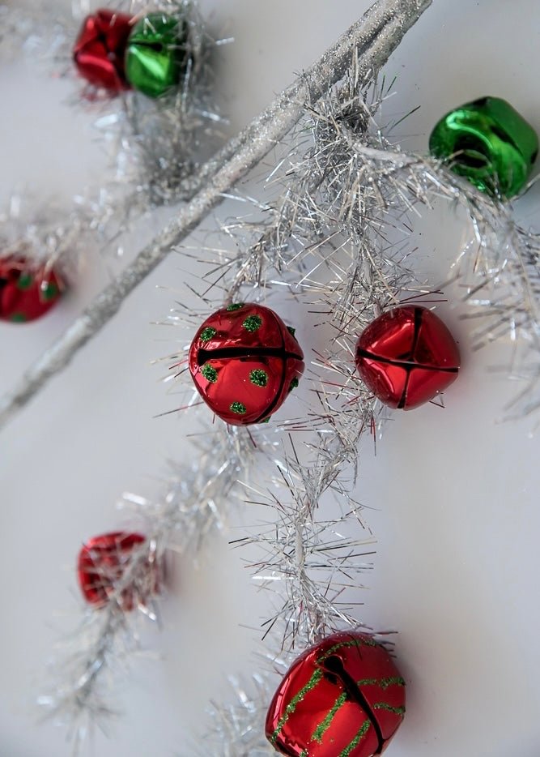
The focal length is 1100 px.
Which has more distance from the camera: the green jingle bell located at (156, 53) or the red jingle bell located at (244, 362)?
the green jingle bell
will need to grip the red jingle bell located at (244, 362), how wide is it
2.4 cm
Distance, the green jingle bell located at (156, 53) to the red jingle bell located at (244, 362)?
8.6 cm
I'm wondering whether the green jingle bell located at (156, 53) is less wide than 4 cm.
yes
